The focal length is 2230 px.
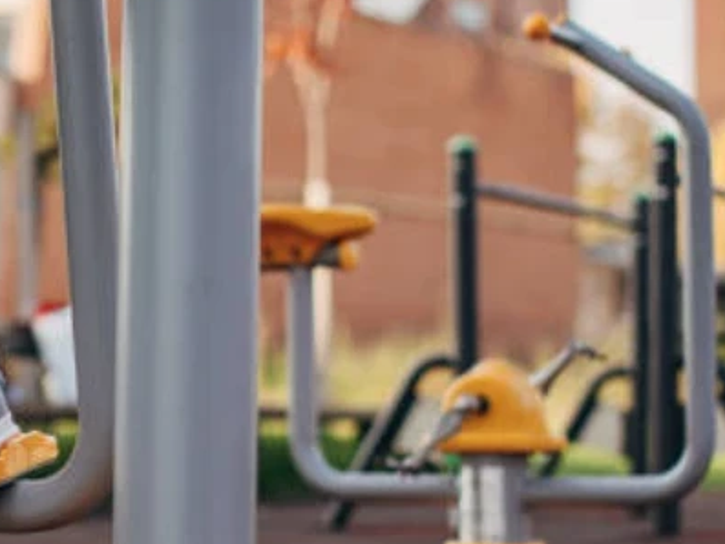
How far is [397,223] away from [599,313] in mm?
11354

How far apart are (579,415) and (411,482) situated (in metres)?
2.14

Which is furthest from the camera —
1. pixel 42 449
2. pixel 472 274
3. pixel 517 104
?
pixel 517 104

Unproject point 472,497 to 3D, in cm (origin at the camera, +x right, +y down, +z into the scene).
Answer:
(24, 50, 491)

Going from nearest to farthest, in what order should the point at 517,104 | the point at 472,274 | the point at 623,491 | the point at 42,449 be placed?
the point at 42,449 → the point at 623,491 → the point at 472,274 → the point at 517,104

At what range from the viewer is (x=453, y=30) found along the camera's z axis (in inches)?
1212

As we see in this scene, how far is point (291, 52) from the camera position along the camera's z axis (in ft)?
72.1

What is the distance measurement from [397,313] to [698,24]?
33.6m

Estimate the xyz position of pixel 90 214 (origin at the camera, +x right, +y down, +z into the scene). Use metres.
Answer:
(-0.27, -0.06, 2.17)

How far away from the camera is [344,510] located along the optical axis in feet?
23.2

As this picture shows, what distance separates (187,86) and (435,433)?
282 centimetres

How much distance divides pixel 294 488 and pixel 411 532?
217 cm

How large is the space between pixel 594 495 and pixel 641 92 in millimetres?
871

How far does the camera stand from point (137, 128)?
2.07m

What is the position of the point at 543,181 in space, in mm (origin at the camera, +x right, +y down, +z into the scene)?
(2711, -1355, 33975)

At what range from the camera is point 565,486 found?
4.84m

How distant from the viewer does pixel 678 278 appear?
6867 mm

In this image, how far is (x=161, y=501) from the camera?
2.01m

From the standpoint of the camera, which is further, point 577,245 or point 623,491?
point 577,245

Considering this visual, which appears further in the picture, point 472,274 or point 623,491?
point 472,274

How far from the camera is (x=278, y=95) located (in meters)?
26.1

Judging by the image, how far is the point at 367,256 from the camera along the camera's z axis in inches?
1060
